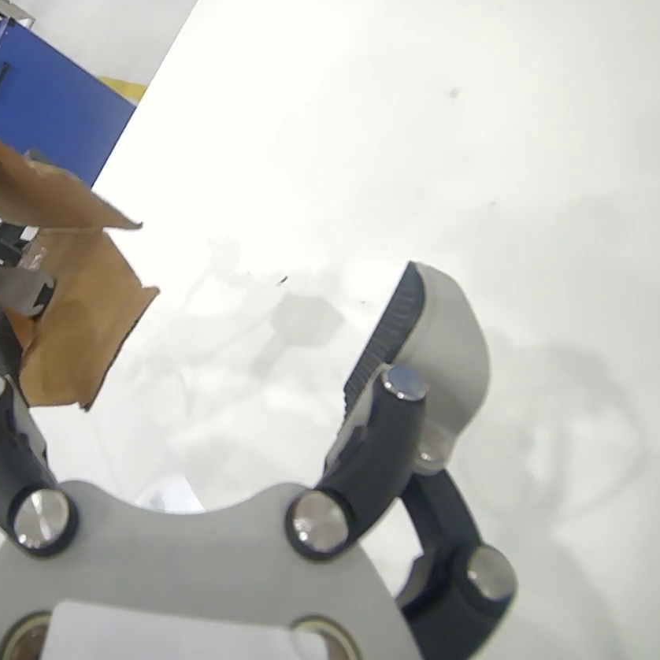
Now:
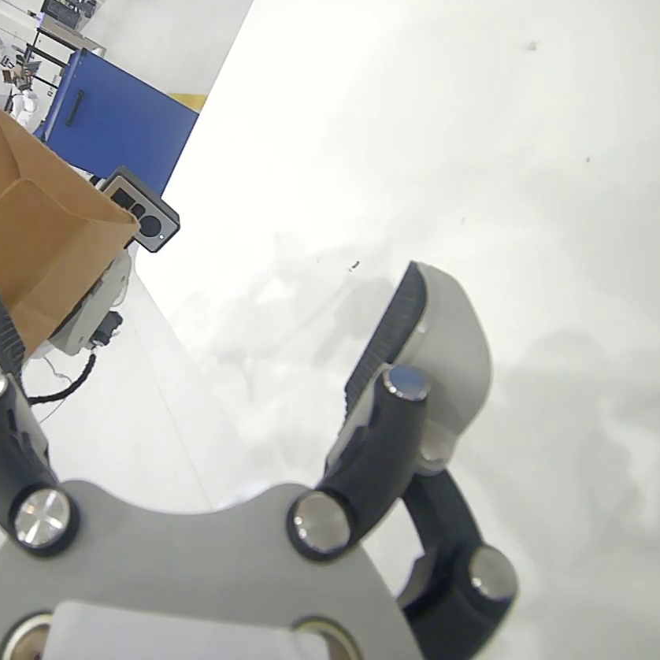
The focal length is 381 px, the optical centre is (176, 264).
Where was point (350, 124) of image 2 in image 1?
[282, 142]
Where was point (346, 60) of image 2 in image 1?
[282, 78]
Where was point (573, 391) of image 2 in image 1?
hidden
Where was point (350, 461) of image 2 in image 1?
on the gripper
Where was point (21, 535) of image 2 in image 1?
on the gripper
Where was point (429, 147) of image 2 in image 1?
[353, 174]
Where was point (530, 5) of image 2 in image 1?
[452, 52]
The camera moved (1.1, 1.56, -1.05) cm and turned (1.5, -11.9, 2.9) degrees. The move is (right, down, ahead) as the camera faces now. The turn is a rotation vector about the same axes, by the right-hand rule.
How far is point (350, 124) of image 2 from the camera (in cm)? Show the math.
Same point in image 1: (282, 142)
Lens distortion: small
Corrected for the turn = (282, 142) rotated by (-1.5, 11.9, -2.9) degrees = (366, 136)
Disparity in x = 366 - 350 = 16 px
Pixels from centre = 366 - 176 = 190 px
Depth = (focal length * move right - pixels from centre * move ahead) / disparity = (381 * 1.1 - 190 * (-1.05)) / 16 = (419.1 - (-199.5)) / 16 = 618.6 / 16 = 38.7 cm
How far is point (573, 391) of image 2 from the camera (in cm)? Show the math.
Same point in image 1: hidden, so can't triangulate
Depth by eye ≈ 19.6 cm
